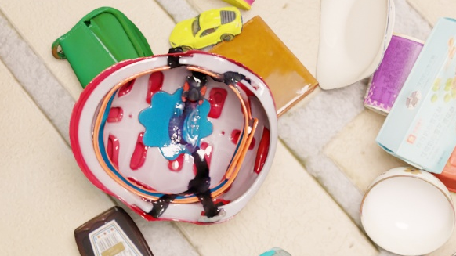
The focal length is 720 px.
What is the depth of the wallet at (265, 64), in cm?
96.4
